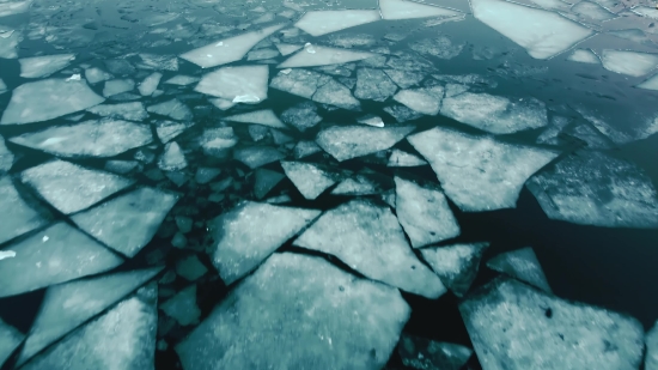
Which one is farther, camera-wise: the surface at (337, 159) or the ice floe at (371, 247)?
The surface at (337, 159).
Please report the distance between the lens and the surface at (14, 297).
12.7 ft.
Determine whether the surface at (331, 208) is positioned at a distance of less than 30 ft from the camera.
Yes.
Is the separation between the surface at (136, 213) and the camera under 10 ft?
No.
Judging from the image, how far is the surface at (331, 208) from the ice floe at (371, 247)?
2.3 ft.
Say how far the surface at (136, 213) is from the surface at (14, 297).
4.5 ft.
